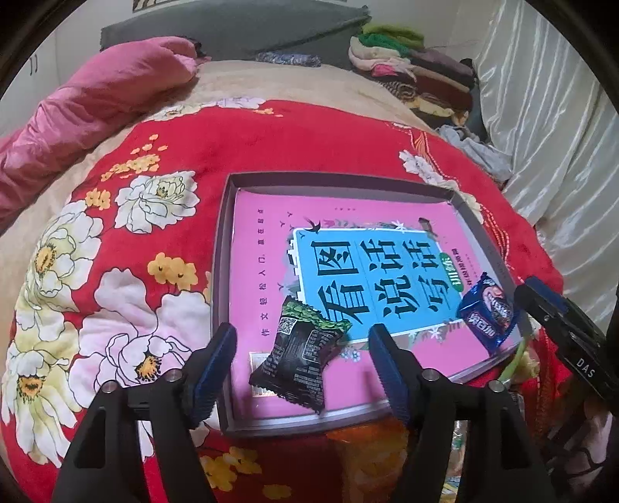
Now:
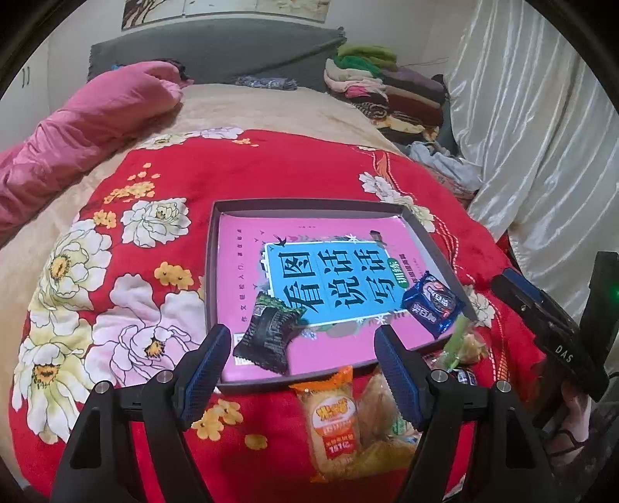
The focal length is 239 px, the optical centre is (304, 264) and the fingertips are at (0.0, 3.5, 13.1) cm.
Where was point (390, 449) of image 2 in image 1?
out of view
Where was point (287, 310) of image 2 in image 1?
[325, 327]
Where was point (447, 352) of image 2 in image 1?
[504, 373]
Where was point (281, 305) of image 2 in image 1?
[316, 316]
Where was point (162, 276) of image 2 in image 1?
[157, 272]
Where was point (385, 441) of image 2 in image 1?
out of view
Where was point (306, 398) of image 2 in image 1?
[350, 451]
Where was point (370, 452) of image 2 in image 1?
out of view
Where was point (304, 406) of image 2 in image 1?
[345, 459]
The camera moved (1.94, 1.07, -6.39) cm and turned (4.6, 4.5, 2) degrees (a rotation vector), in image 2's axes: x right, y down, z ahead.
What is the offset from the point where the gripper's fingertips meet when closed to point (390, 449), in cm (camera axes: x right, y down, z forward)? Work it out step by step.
Match in image 1: out of view, so can't triangulate
Depth by eye ≈ 11.3 cm
Right of the camera ≈ 5.6 cm
Down from the camera ≈ 12.0 cm
From the fingertips = (right, down, depth) − fingertips = (5.6, 12.0, 11.3) − (0.0, 3.5, 13.1) = (5.6, 8.5, -1.8) cm
Would the fingertips close on that exact spot? no
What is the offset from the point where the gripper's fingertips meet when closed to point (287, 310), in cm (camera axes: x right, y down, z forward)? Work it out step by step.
Match in image 1: (325, 327)
Lens distortion: small
Corrected for the turn = (325, 327) rotated by (-4.6, -4.5, -2) degrees = (309, 347)
Disparity in y = 347 − 310 = 37 px
Pixels from centre = 347 − 264 = 83 px
Depth = (focal length × move down − pixels from centre × move ahead) / disparity = (239 × 1.07 − 83 × (-6.39)) / 37 = (255.73 − (-530.37)) / 37 = 786.1 / 37 = 21.2 cm
Right of the camera = (x − centre x) × depth / focal length = (287 − 304) × 21.2 / 239 = -1.5 cm
Down from the camera = (y − centre y) × depth / focal length = (310 − 264) × 21.2 / 239 = 4.1 cm
From the fingertips = (right, down, depth) − fingertips = (-1.5, 4.1, 21.2) − (0.0, 3.5, 13.1) = (-1.5, 0.6, 8.1) cm
Would the fingertips close on that exact spot? no
